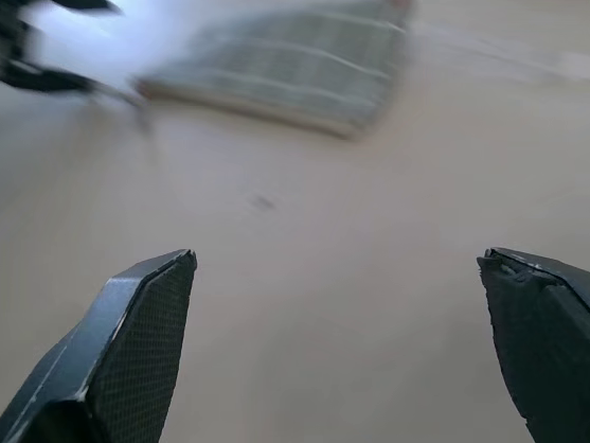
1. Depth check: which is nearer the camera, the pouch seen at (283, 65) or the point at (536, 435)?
point at (536, 435)
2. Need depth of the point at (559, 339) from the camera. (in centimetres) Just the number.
6.8
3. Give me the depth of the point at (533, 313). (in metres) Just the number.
0.075
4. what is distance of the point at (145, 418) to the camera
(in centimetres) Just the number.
7.0
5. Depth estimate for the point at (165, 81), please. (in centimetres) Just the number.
35.8
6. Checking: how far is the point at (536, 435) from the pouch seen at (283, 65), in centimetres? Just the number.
30.1
